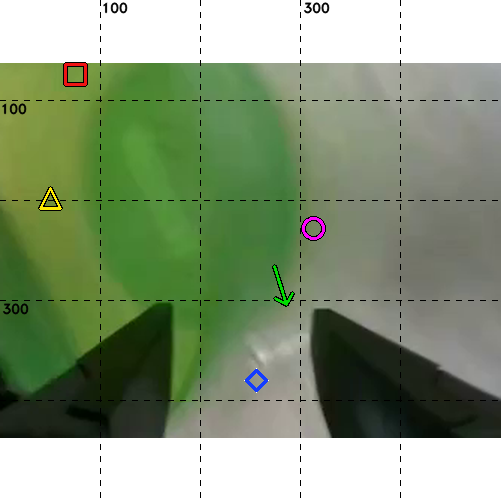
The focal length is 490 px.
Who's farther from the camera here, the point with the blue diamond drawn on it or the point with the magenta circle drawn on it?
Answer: The point with the blue diamond drawn on it.
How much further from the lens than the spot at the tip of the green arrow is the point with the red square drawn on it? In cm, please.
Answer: 2.4cm.
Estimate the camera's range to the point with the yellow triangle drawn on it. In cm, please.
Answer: 17.6cm.
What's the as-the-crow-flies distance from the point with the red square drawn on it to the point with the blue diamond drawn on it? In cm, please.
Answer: 12.3cm.
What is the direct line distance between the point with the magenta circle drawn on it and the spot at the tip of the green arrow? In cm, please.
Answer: 2.5cm.
